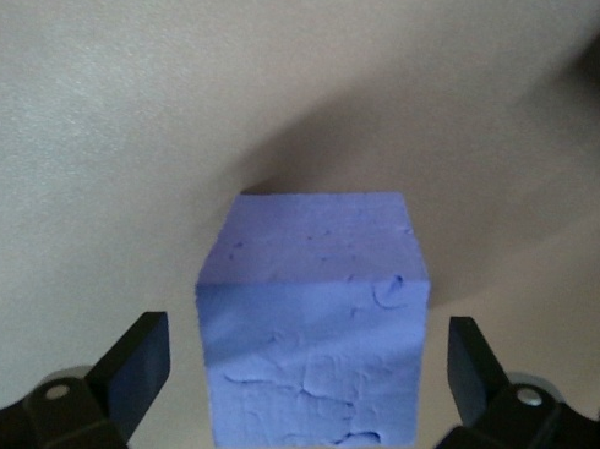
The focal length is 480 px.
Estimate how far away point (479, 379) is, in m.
0.115
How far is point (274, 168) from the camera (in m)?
0.175
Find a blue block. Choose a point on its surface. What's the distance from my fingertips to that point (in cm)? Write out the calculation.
Where the fingertips would meet: at (309, 340), depth ≈ 16.4 cm
Blue block: at (312, 284), depth ≈ 12.2 cm
Ahead = object depth - fingertip depth = 12.2 - 16.4 = -4.2 cm
Right of the fingertips ≈ 0.4 cm
Down from the fingertips ≈ -3.0 cm
Total distance = sqrt(ahead^2 + right^2 + down^2) = sqrt((-4.2)^2 + 0.4^2 + (-3.0)^2) = 5.2 cm
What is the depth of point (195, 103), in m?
0.166
